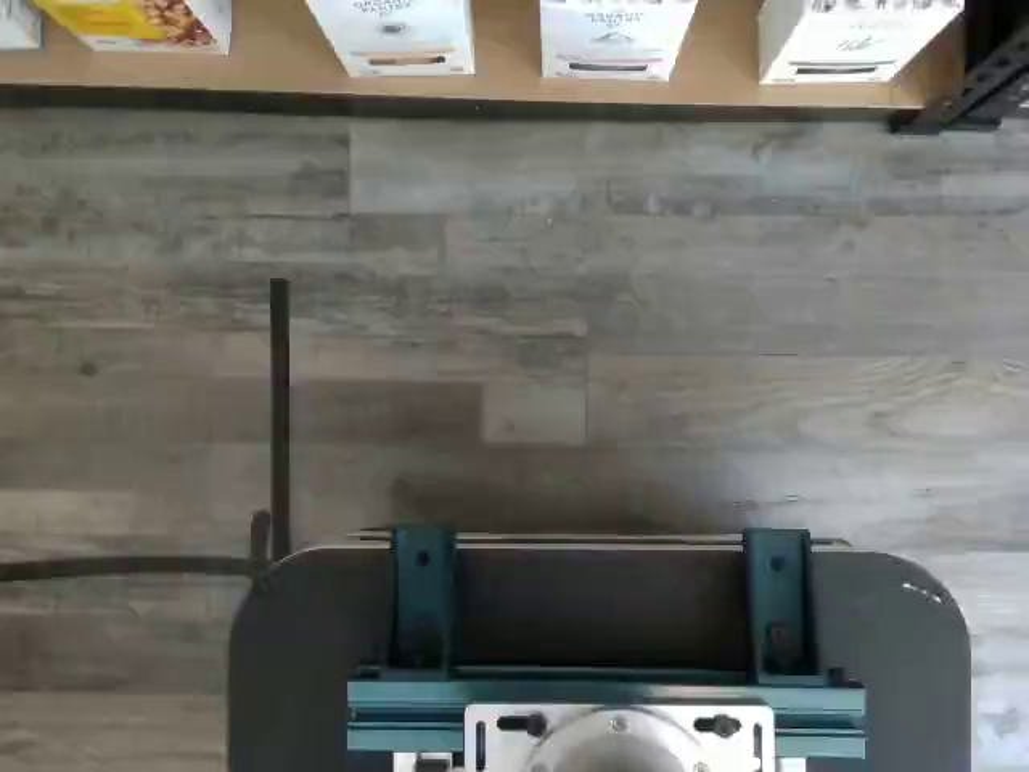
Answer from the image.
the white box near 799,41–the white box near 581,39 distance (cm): 17.9
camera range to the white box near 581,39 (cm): 81.3
